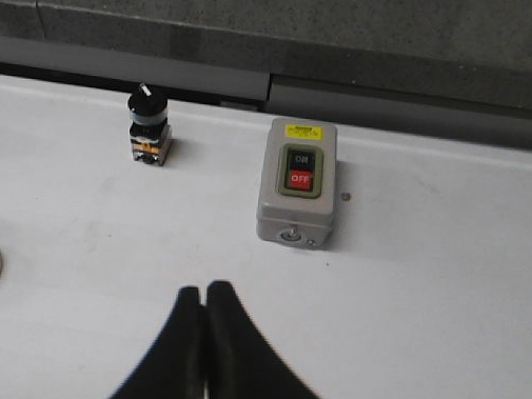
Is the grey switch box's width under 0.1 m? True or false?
true
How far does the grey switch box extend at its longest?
0.111 m
